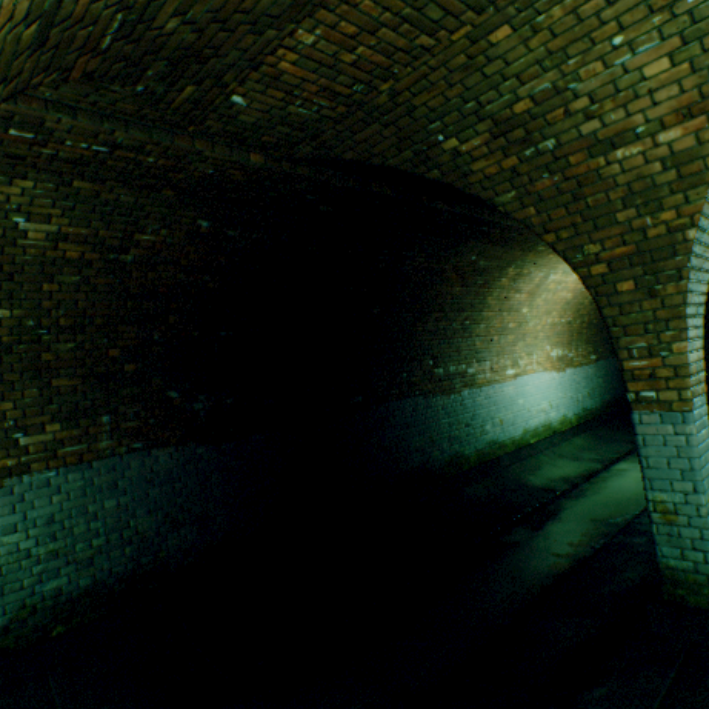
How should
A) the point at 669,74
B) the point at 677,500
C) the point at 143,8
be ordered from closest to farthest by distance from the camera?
the point at 143,8 < the point at 669,74 < the point at 677,500

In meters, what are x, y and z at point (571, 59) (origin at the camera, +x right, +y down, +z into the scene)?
(1.35, -1.82, 3.01)

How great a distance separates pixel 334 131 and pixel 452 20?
1.31 metres

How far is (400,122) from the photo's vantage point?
12.3ft

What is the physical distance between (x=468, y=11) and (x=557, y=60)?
689 millimetres

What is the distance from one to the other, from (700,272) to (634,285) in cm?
54

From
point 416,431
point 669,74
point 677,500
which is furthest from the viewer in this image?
point 416,431

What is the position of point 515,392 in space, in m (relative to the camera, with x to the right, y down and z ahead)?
(3.88, 0.93, 11.59)

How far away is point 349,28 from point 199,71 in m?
0.90

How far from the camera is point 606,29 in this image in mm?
2808

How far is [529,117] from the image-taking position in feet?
11.3

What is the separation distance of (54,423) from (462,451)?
7214 mm

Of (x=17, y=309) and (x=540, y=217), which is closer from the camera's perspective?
(x=540, y=217)

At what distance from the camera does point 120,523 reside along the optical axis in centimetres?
557

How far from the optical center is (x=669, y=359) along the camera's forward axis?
380 cm

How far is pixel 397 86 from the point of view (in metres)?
3.40

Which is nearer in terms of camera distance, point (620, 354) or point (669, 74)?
point (669, 74)

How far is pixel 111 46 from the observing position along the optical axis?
2137 mm

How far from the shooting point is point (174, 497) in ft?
19.7

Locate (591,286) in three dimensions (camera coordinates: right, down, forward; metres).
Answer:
(2.01, -0.57, 4.09)

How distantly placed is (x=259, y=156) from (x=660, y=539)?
15.1 ft

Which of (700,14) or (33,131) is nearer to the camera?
(700,14)

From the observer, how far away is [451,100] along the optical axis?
348 cm
